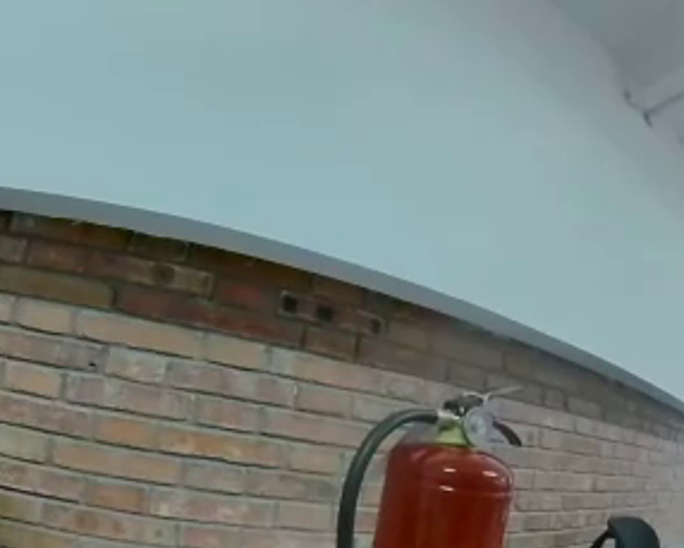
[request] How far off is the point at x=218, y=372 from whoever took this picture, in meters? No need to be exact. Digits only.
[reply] 0.61
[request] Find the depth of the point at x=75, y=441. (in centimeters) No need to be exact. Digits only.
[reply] 46
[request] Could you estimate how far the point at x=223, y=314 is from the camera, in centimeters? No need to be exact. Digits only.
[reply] 65
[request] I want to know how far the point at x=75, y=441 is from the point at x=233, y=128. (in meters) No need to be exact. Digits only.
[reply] 0.61
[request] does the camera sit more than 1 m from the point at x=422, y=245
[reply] No
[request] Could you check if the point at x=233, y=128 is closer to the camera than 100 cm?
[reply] Yes
